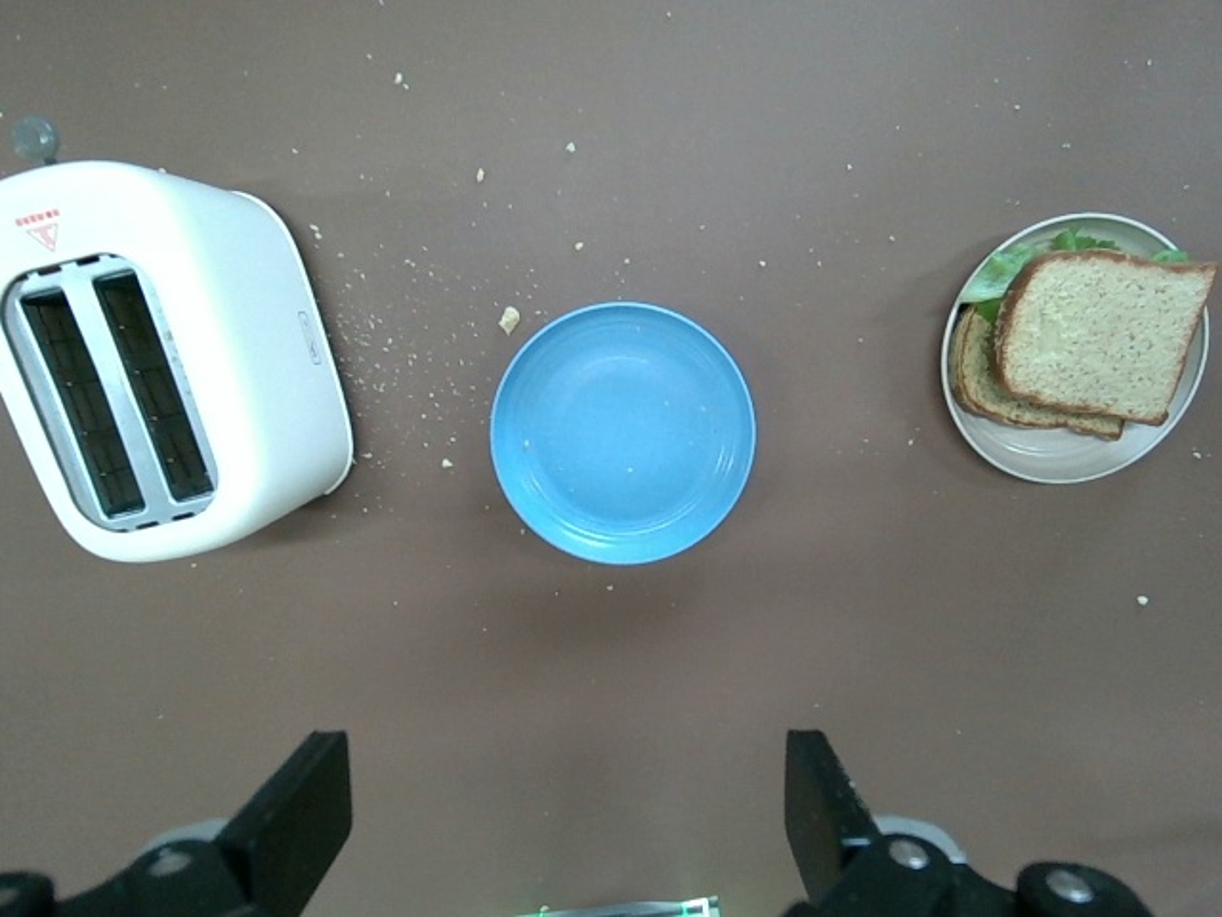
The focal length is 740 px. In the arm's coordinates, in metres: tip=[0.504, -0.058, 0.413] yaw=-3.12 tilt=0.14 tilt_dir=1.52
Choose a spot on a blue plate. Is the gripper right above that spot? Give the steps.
Blue plate: pixel (621, 409)
Where the gripper would land: (609, 424)
Offset right in the picture ≈ 0.010 m
Offset up in the picture ≈ 0.012 m
Picture right, in the arm's axes = (cos(yaw), sin(yaw)) = (cos(-3.12), sin(-3.12)) = (-1.000, -0.022)
Picture up, in the arm's axes = (-sin(yaw), cos(yaw)) = (0.022, -1.000)
Move = offset right · picture right + offset up · picture up = 0.010 · (-1.000, -0.022) + 0.012 · (0.022, -1.000) = (-0.010, -0.012) m
Target = tip + move = (0.504, -0.058) + (-0.010, -0.012) = (0.494, -0.070) m
Length of the move = √((-0.010)² + (-0.012)²) = 0.016 m
Lined up (within 0.02 m)? 0.016 < 0.02, so yes
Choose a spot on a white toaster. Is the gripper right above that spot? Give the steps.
White toaster: pixel (172, 390)
Where the gripper would land: (609, 424)
Offset right in the picture ≈ -0.252 m
Offset up in the picture ≈ 0.047 m
Picture right, in the arm's axes = (cos(yaw), sin(yaw)) = (cos(-3.12), sin(-3.12)) = (-1.000, -0.022)
Picture up, in the arm's axes = (-sin(yaw), cos(yaw)) = (0.022, -1.000)
Move = offset right · picture right + offset up · picture up = -0.252 · (-1.000, -0.022) + 0.047 · (0.022, -1.000) = (0.253, -0.041) m
Target = tip + move = (0.504, -0.058) + (0.253, -0.041) = (0.757, -0.099) m
Length of the move = √(0.253² + (-0.041)²) = 0.256 m
Lined up (within 0.02 m)? 0.256 ≥ 0.02, so no
